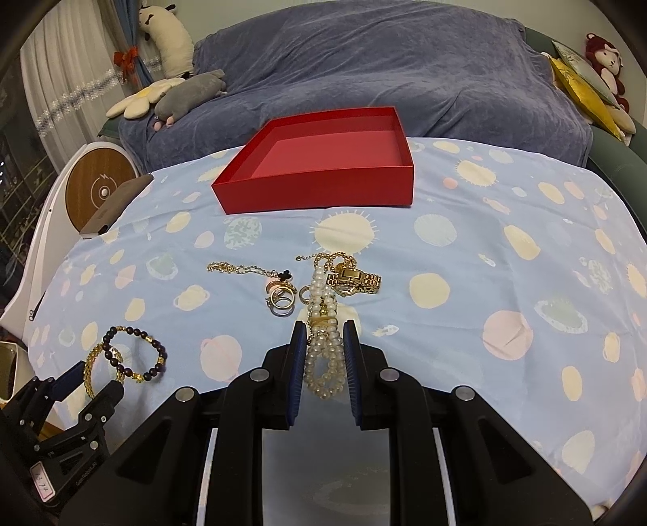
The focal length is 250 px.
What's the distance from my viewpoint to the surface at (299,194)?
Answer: Approximately 27.6 centimeters.
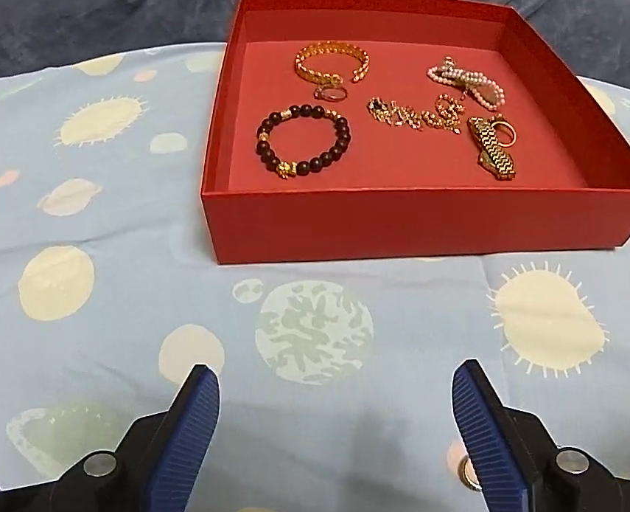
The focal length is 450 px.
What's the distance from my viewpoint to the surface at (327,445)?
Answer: Approximately 17.3 centimeters.
